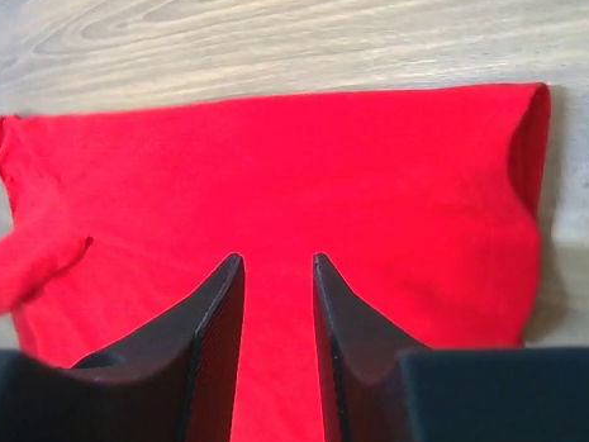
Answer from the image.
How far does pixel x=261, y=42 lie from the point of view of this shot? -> 11.7in
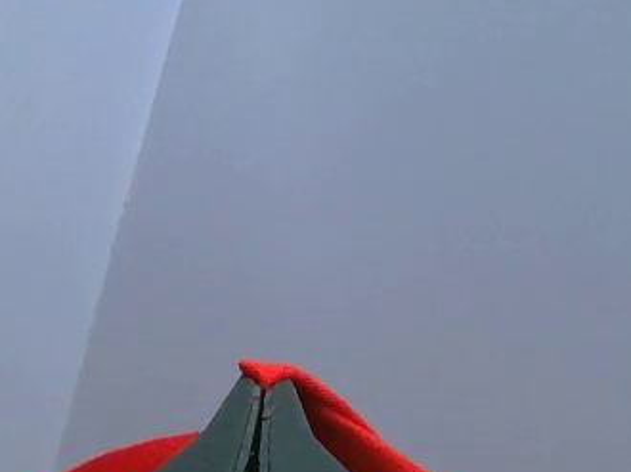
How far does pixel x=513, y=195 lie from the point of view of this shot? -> 29.3in
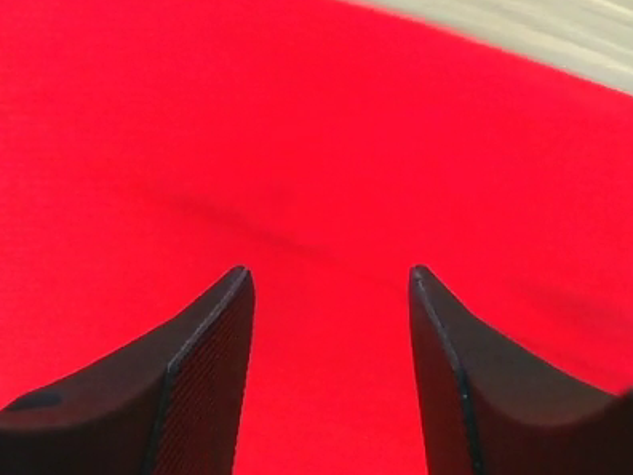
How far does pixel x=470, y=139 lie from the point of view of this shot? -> 9.6in
